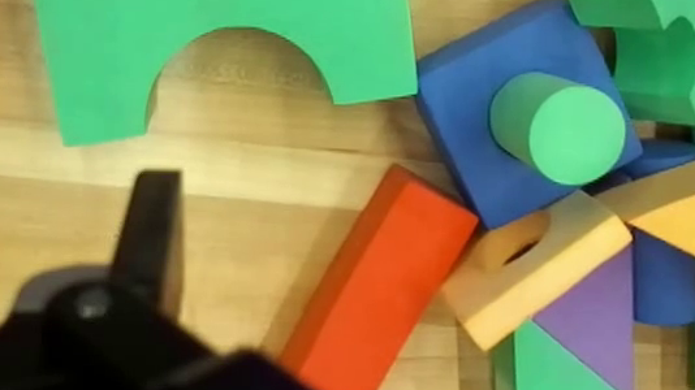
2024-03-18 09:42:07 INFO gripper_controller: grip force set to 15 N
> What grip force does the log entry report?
The log entry reports a grip force of 15 N.
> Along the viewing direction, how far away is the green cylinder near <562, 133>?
Estimated at 36.6 cm.
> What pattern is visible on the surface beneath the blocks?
Wood grain
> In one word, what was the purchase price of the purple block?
Unknown
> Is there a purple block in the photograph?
Yes, there is.
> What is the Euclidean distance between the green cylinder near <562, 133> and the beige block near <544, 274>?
Estimated: 6.1 cm.
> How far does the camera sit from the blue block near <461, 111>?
Around 40.8 cm.
